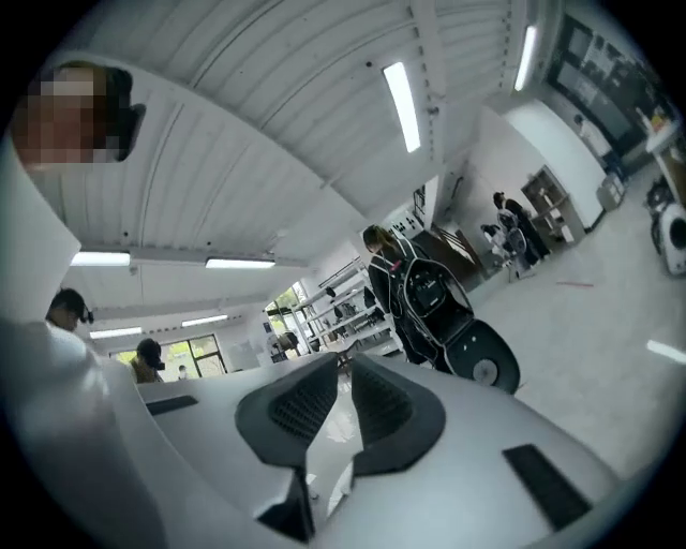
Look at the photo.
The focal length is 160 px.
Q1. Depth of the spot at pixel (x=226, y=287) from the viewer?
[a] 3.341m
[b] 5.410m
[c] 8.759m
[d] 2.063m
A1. a

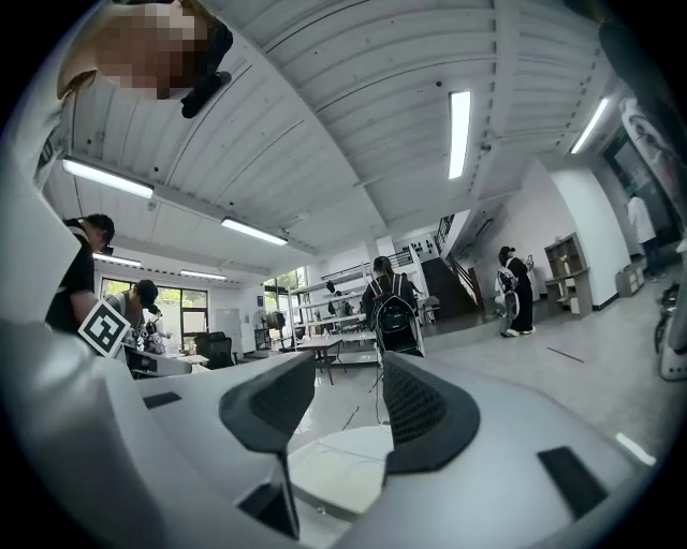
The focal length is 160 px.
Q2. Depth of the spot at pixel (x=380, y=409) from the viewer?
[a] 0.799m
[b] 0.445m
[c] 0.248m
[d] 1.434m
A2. d

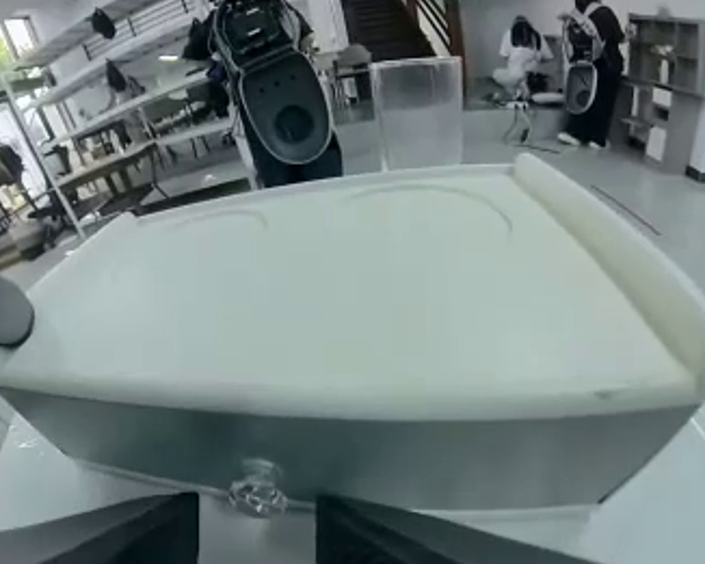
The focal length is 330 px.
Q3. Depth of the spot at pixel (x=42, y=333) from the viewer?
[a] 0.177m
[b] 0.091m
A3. b

